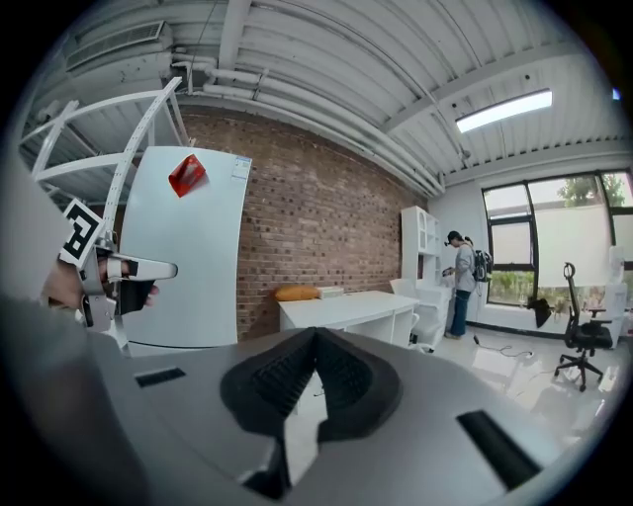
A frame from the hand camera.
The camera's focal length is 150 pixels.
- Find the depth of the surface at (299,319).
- approximately 0.793 metres
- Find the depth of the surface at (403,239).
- approximately 2.008 metres
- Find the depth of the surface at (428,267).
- approximately 2.237 metres
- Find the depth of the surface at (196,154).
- approximately 0.449 metres
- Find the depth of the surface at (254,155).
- approximately 1.128 metres
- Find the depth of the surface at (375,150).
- approximately 1.678 metres
